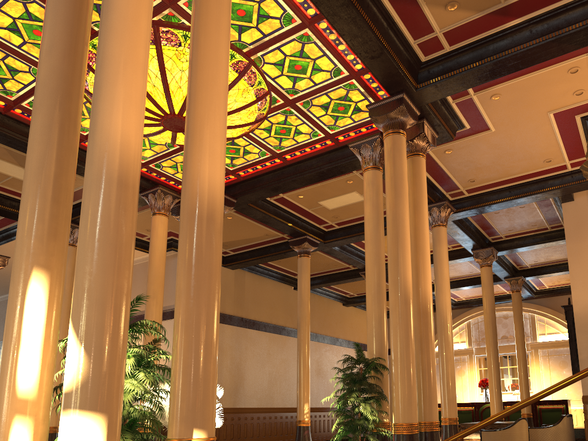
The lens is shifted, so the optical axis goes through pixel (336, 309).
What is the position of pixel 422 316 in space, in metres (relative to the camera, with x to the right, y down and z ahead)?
(1.42, 0.11, 7.93)

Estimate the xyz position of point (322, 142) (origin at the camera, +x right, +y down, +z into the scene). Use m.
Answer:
(-0.25, -3.21, 9.61)

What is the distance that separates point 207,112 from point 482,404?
18395mm

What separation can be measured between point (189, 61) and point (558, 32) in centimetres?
502

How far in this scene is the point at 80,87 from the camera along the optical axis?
4.09 metres

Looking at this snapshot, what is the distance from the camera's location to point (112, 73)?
343 cm

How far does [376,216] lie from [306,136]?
2163mm

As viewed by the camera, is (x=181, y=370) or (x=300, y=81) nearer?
(x=181, y=370)

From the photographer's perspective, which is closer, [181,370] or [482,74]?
[181,370]

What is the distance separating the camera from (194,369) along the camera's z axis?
12.2 feet

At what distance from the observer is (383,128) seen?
795cm

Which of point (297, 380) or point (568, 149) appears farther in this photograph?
point (297, 380)

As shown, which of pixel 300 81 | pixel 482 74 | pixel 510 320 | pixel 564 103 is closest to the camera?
pixel 482 74

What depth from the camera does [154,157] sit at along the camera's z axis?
394 inches

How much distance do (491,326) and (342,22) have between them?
414 inches

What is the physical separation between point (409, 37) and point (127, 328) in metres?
5.88

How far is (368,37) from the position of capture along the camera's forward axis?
6.54m

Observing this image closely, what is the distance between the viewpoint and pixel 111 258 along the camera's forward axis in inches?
126

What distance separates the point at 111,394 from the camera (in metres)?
3.07

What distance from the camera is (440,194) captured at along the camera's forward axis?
39.2 feet

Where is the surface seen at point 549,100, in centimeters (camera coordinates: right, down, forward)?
(363, -355, 849)

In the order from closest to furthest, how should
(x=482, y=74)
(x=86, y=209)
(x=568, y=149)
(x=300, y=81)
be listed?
1. (x=86, y=209)
2. (x=482, y=74)
3. (x=300, y=81)
4. (x=568, y=149)

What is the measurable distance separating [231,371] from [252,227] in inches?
196
